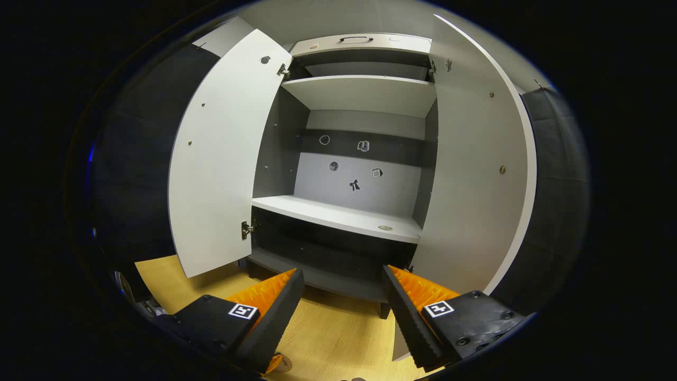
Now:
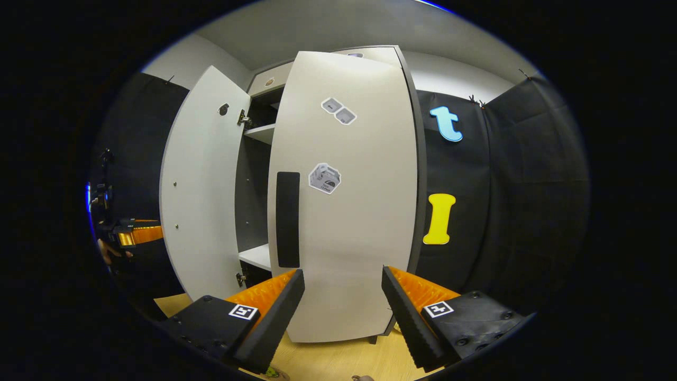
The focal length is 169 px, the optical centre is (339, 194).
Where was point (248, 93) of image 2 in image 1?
[290, 53]
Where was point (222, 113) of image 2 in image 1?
[263, 62]
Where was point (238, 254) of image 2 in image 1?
[252, 199]
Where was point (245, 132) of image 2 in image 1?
[283, 82]
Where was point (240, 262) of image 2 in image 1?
[251, 208]
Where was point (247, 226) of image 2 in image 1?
[265, 171]
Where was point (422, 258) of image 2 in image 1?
hidden
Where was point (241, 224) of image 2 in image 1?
[261, 168]
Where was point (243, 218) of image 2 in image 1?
[263, 162]
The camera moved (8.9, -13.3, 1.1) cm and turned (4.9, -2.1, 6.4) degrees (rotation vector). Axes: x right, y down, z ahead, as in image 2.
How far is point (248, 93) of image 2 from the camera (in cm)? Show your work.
In image 1: (290, 53)
Lens distortion: too large to triangulate
Depth ≈ 44.2 cm
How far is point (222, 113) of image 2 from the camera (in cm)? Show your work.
In image 1: (263, 62)
Lens distortion: too large to triangulate
Depth ≈ 35.5 cm
